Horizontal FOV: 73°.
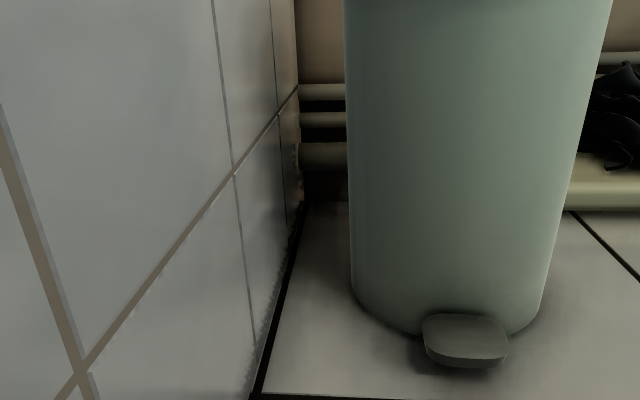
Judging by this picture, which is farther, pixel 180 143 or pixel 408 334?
pixel 408 334

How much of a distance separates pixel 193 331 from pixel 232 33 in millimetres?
165

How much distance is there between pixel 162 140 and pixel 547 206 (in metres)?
0.250

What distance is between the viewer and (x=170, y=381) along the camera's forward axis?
6.65 inches

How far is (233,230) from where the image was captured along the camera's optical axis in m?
0.253

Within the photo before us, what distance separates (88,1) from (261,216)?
0.219 meters

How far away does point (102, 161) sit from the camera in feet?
0.407

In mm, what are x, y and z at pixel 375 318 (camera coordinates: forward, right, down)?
(358, 46, 98)

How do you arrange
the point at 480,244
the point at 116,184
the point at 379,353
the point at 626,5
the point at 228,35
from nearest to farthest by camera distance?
the point at 116,184
the point at 228,35
the point at 480,244
the point at 379,353
the point at 626,5

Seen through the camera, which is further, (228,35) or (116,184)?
(228,35)

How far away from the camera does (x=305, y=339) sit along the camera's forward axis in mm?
339

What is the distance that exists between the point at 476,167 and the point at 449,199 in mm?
27

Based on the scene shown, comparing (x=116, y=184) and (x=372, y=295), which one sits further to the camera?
(x=372, y=295)

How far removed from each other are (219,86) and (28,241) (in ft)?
0.484

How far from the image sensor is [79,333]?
114 mm

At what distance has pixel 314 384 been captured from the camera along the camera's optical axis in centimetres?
29.8

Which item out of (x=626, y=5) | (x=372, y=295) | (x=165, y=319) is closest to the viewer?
(x=165, y=319)

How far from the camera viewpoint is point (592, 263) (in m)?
0.420

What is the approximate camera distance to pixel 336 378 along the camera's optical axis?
302mm

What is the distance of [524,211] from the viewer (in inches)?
11.14

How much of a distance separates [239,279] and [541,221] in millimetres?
204

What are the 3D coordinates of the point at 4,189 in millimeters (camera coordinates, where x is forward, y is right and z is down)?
(90, -65, -2)

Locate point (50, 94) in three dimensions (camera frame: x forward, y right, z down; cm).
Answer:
(10.3, -6.4, -2.5)
